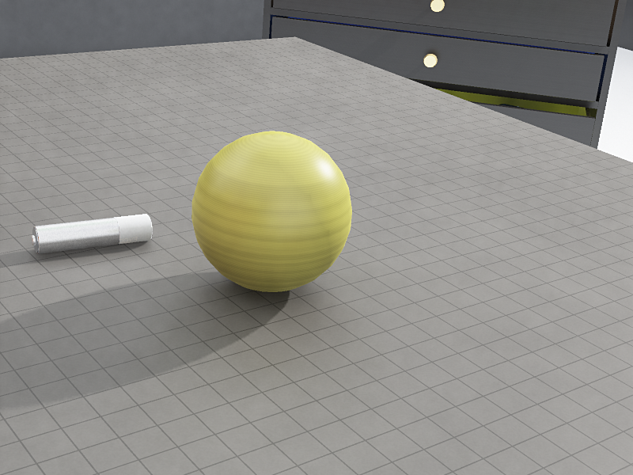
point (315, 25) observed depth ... 205 centimeters.
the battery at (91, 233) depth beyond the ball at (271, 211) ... 5 centimeters.
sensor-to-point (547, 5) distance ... 194 centimeters.
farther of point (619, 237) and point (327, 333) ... Point (619, 237).
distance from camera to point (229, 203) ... 33 centimeters.
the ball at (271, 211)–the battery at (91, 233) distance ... 9 centimeters.
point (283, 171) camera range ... 33 centimeters.
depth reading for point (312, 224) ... 33 centimeters.
